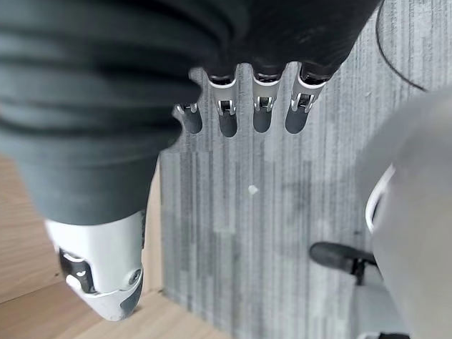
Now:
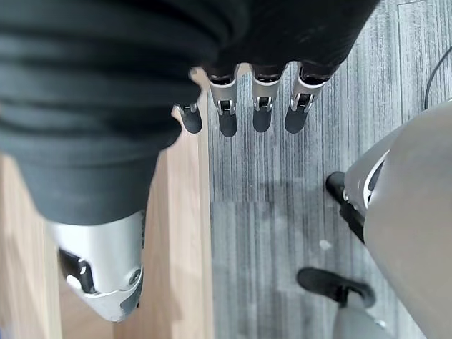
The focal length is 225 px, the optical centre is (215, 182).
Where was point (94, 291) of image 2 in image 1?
on the gripper
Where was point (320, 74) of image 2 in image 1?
on the gripper
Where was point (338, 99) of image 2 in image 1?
hidden
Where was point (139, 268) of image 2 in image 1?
on the gripper
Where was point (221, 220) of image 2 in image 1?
[166, 167]
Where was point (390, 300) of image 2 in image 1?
[298, 233]
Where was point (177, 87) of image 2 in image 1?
on the gripper
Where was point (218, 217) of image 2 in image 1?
[164, 164]
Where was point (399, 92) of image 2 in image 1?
hidden
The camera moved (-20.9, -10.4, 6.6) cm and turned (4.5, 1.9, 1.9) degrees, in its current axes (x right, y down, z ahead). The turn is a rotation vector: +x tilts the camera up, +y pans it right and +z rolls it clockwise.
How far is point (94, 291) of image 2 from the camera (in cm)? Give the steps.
In image 1: it moves with the camera, so can't triangulate
Estimated depth ≈ 7.8 cm
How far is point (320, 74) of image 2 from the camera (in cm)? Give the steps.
In image 1: it moves with the camera, so can't triangulate
Estimated depth ≈ 10.7 cm
